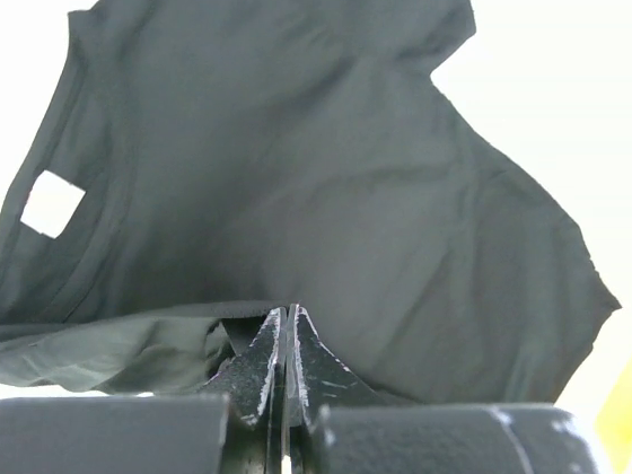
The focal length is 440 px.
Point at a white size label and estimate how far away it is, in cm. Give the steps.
Pixel: (53, 200)
Edge pixels: (36, 231), (63, 180)
Size in the image = √((63 − 36)² + (231 − 180)²) = 58 px
Real size ≈ 3.6 cm
Depth = focal length × real size ÷ size in the image = 440 × 3.6 ÷ 58 = 27.3 cm
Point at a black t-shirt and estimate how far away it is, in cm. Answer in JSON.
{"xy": [266, 150], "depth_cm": 31.4}
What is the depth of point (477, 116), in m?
0.374
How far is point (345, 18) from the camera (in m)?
0.311
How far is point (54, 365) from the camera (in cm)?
27.4
